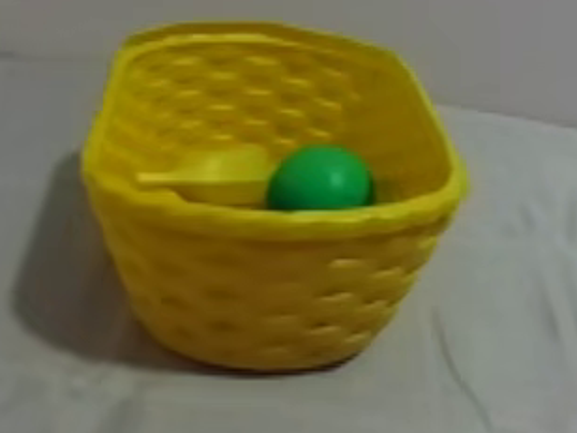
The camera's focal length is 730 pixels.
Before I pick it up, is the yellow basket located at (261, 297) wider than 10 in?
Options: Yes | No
No
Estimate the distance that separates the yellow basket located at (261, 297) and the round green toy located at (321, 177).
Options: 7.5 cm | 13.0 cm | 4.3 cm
13.0 cm
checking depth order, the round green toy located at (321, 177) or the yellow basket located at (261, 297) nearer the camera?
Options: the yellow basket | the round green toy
the yellow basket
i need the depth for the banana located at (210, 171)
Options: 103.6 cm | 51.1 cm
51.1 cm
